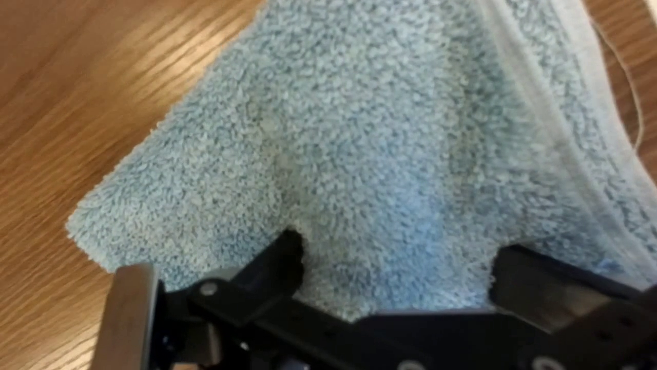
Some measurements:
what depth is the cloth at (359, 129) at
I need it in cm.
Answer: 13.1 centimeters
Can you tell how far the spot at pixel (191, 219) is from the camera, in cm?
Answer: 15.6 centimeters
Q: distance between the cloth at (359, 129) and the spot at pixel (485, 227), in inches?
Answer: 2.3 inches
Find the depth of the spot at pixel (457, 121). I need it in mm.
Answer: 128 millimeters
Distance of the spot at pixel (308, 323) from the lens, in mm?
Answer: 84 millimeters
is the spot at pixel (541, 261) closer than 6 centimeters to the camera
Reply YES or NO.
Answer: NO
